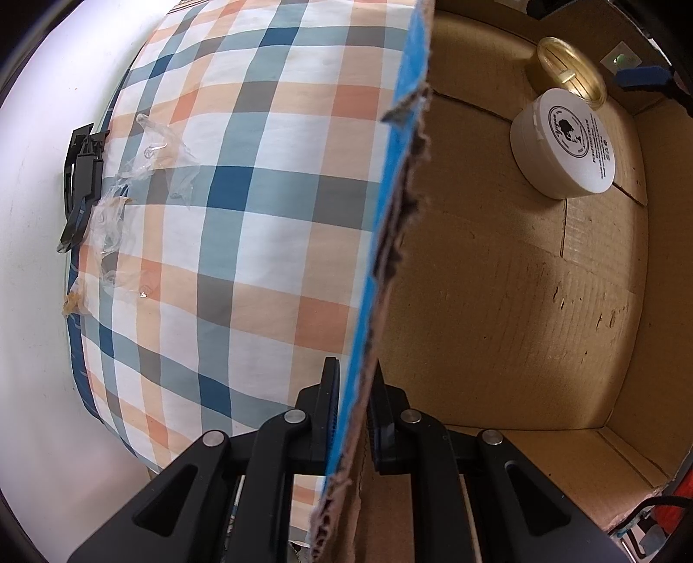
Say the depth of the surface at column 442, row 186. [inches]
5.5 in
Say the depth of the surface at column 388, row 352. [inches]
5.8 in
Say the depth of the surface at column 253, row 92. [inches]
5.8 in
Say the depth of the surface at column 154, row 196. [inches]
6.4 in
